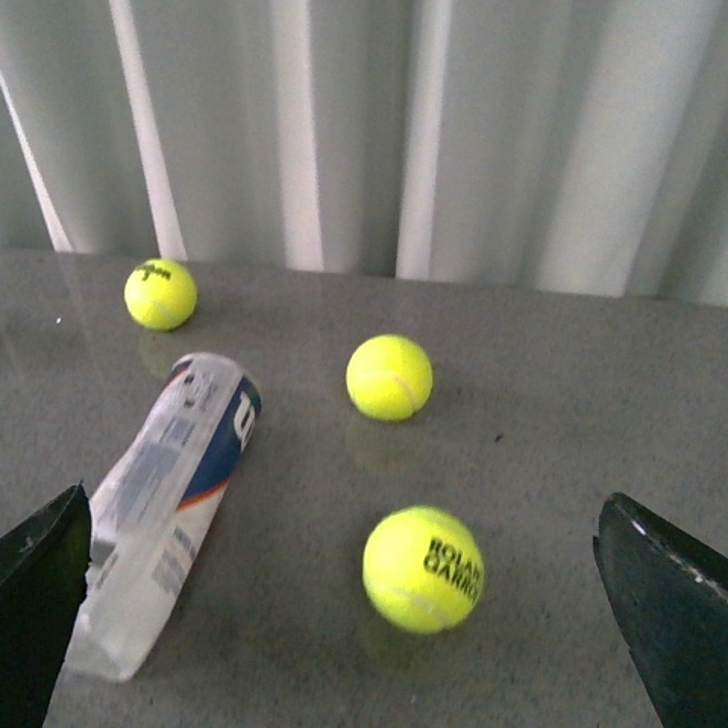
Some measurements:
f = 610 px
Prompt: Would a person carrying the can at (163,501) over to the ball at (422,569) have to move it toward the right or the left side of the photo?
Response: right

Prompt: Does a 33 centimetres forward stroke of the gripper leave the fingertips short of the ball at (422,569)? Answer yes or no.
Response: No

